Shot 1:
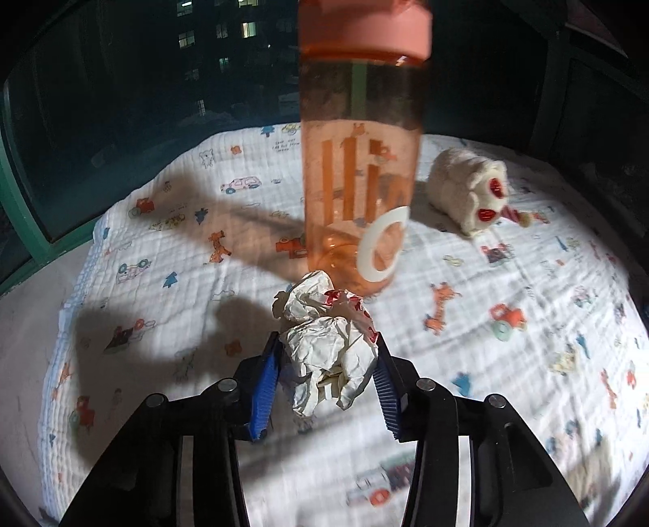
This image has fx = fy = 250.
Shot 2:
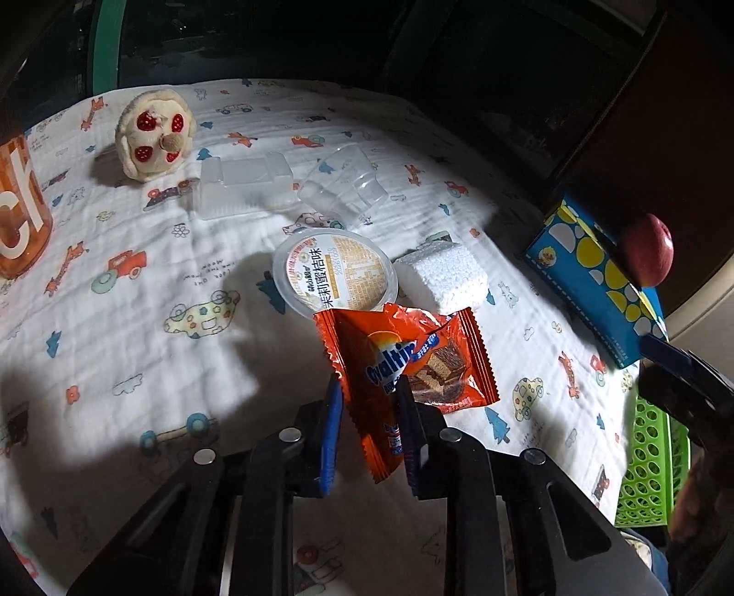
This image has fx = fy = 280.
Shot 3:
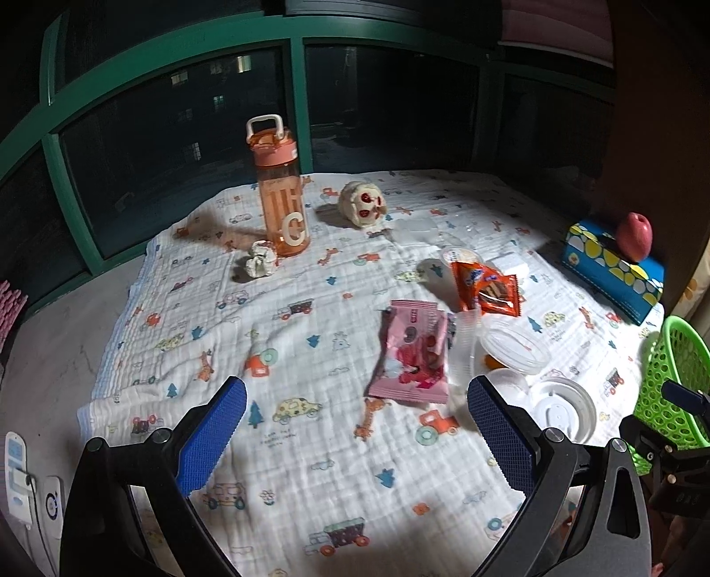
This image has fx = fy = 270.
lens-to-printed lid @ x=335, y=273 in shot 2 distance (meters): 0.154
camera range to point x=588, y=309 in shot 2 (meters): 0.261
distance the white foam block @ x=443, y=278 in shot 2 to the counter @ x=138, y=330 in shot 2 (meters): 0.198
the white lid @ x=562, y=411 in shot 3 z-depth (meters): 0.221
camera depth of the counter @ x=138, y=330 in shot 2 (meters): 0.124
